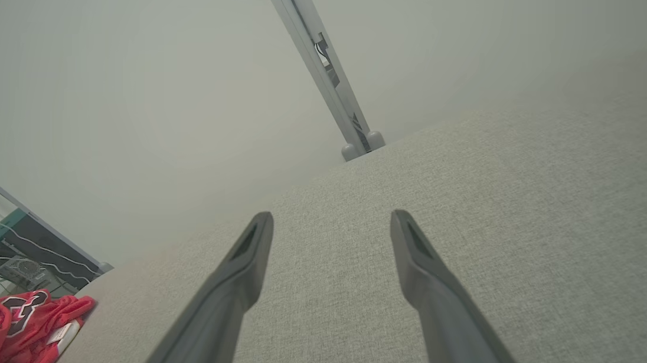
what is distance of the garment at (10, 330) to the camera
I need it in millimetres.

369 millimetres

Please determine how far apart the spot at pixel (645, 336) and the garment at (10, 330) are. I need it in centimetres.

63.2 centimetres

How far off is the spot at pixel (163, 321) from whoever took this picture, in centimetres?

33.3 centimetres

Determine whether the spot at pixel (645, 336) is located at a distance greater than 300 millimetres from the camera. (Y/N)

N

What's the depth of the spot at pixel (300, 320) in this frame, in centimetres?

24.1 centimetres

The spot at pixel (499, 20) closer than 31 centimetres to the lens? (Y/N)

N

